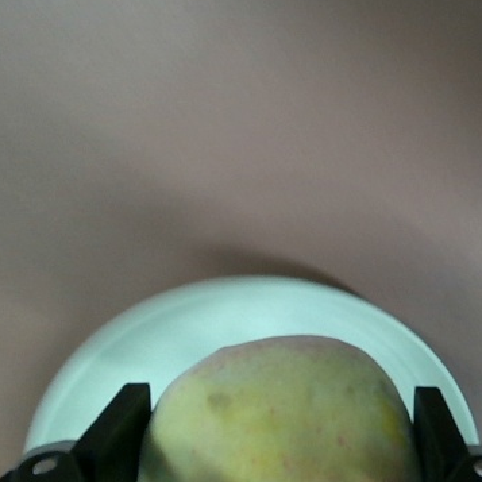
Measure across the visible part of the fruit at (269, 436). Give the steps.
Physical size ≈ 7.2 cm
Endpoints: (146, 436), (412, 436)
Size in pixels = 412 − 146 = 266 px
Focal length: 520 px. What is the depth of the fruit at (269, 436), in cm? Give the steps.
Depth = focal length × physical size ÷ size in pixels = 520 × 7.2 ÷ 266 = 14.1 cm
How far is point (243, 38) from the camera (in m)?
0.26
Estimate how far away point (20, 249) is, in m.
0.26
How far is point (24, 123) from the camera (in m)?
0.25
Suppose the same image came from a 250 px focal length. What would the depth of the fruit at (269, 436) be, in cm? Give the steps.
Depth = focal length × physical size ÷ size in pixels = 250 × 7.2 ÷ 266 = 6.8 cm
